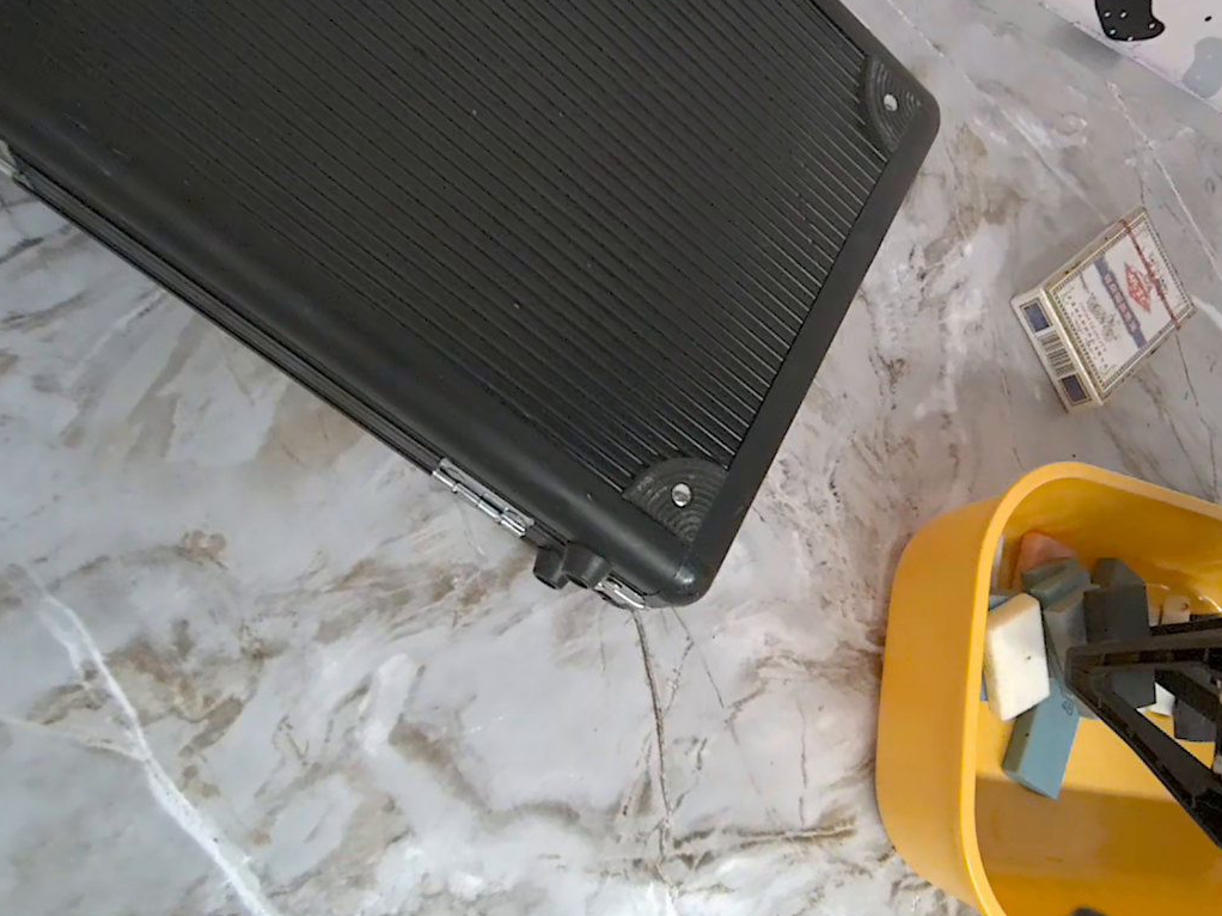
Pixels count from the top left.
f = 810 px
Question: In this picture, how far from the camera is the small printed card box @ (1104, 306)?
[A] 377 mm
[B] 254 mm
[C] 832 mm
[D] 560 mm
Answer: A

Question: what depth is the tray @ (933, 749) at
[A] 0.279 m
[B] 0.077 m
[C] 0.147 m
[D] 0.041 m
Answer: A

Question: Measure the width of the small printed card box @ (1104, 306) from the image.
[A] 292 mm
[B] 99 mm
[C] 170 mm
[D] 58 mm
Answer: D

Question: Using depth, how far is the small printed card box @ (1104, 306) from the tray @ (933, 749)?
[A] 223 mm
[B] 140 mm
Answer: A

